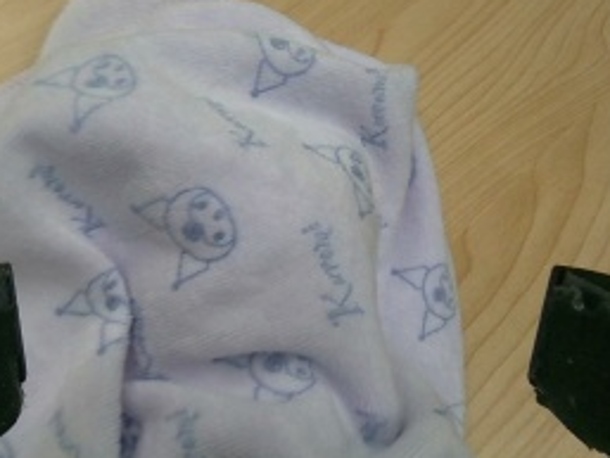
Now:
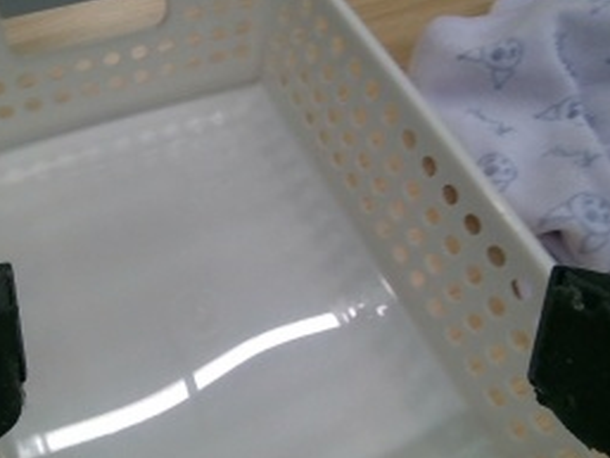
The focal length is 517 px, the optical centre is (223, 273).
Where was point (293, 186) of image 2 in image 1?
out of view
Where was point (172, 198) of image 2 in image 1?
out of view
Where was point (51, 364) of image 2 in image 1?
out of view
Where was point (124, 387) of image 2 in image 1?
out of view
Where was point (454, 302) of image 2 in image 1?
out of view
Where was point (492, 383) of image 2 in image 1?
out of view
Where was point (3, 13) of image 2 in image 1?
out of view
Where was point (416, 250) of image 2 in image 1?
out of view
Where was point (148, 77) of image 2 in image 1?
out of view
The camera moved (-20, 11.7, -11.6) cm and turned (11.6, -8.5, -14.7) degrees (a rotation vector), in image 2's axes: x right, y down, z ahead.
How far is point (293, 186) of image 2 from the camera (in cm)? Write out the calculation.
In image 1: out of view, so can't triangulate
Estimated depth ≈ 28.4 cm
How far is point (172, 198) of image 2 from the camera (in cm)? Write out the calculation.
In image 1: out of view, so can't triangulate
Estimated depth ≈ 27.4 cm
